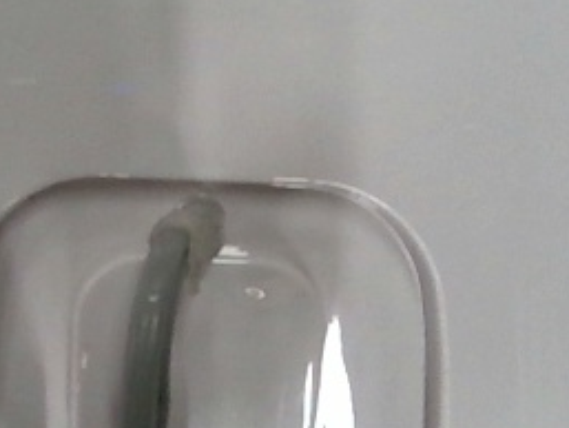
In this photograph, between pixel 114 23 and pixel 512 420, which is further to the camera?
pixel 512 420

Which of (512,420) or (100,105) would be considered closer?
(100,105)

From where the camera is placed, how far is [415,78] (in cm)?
15.8

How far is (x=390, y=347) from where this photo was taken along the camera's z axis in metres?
0.169

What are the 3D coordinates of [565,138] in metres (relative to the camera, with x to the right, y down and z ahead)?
(0.050, -0.014, 0.165)

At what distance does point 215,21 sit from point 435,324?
7.0cm

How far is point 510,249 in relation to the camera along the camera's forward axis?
167 millimetres

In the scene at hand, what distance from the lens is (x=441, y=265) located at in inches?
6.54

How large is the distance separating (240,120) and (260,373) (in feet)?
0.157

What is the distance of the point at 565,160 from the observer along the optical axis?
165mm

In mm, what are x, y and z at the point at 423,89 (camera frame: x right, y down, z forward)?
(24, -22, 159)

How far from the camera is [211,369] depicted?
0.162 m

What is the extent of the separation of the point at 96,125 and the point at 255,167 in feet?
0.098

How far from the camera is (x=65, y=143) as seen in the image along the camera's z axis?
0.151m

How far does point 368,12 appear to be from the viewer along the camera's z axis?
0.154 meters

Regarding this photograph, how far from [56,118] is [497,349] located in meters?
0.094
